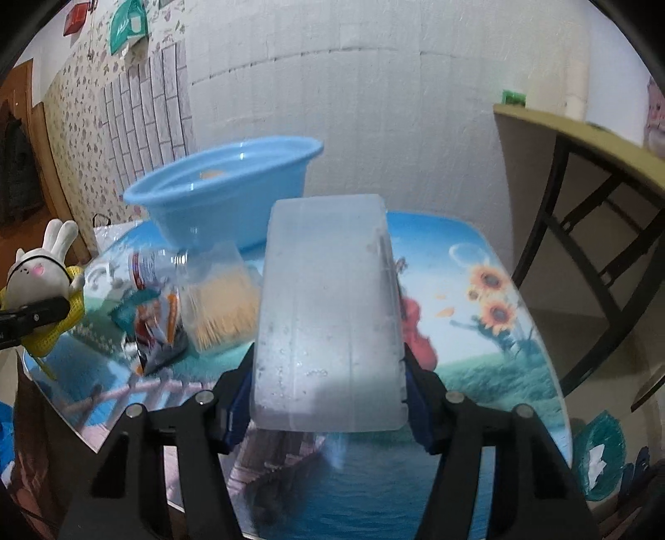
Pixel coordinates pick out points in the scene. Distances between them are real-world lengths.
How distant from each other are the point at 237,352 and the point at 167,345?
0.049 metres

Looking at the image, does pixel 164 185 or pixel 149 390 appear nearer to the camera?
pixel 149 390

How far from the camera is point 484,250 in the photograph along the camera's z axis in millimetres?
252

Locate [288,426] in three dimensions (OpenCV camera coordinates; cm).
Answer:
(-1.6, 5.5, 8.4)

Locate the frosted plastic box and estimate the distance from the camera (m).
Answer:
[328, 308], 0.103 m

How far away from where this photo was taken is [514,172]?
0.506m

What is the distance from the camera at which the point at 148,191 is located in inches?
10.15

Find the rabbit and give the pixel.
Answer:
(40, 274)

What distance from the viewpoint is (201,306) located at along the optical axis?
0.162m

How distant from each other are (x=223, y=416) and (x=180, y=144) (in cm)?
94.6

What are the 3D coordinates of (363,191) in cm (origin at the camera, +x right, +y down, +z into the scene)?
(9.4, -24.9, 67.6)

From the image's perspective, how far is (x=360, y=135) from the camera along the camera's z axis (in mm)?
575

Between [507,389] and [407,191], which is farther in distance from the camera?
[407,191]

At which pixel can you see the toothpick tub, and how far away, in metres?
(220, 295), 0.178 metres

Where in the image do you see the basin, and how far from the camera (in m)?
(233, 195), 0.199 m

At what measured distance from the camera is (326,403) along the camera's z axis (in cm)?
8.6

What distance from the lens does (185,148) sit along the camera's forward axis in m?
0.692

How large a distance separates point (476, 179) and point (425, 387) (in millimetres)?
671

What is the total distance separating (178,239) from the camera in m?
0.226

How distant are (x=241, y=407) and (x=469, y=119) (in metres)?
0.694

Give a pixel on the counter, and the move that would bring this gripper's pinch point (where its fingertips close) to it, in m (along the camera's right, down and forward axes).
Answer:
(466,374), offset (0.087, 0.024, 0.011)

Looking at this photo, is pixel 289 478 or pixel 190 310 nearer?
pixel 289 478

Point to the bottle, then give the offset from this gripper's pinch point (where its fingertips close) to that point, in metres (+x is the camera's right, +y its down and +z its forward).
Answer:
(154,270), offset (-0.171, -0.046, 0.075)
